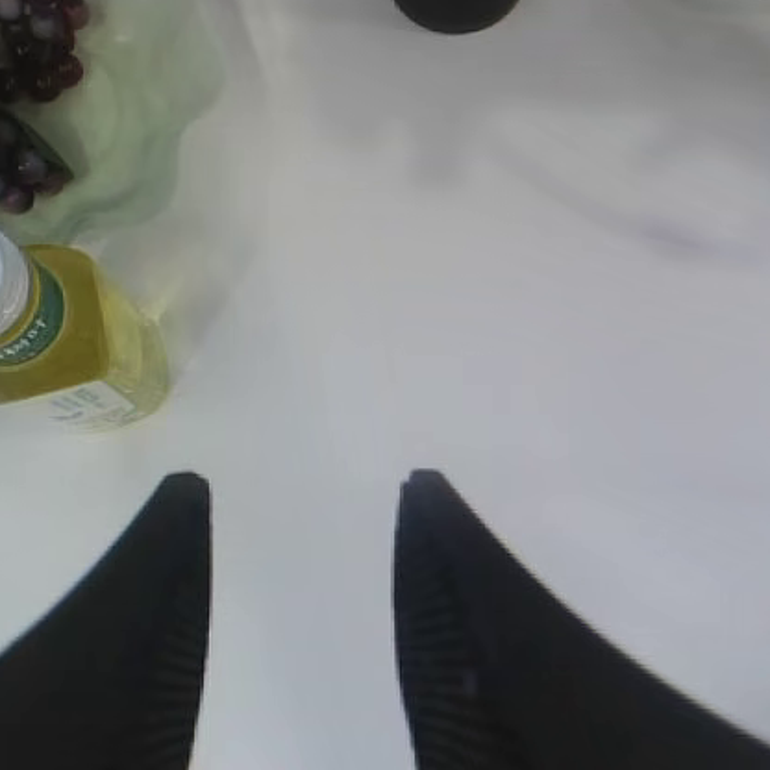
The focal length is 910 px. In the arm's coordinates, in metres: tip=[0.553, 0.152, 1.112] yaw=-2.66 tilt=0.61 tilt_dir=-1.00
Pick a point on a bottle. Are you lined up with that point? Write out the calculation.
Bottle: pixel (45, 337)
Going straight down, the gripper lands at: (332, 526)
Gap right in the image ≈ -0.101 m
Gap up in the image ≈ 0.065 m
Image right, in the arm's axes = (cos(yaw), sin(yaw)) = (cos(-2.66), sin(-2.66)) = (-0.886, -0.463)
Image up, in the arm's axes = (-sin(yaw), cos(yaw)) = (0.463, -0.886)
Move = gap right · image right + gap up · image up = -0.101 · (-0.886, -0.463) + 0.065 · (0.463, -0.886) = (0.120, -0.011) m
Goal = tip + move = (0.553, 0.152) + (0.120, -0.011) = (0.673, 0.141) m
Distance to move = √(0.120² + (-0.011)²) = 0.121 m
Lined up (within 0.02 m)? 0.121 ≥ 0.02, so no
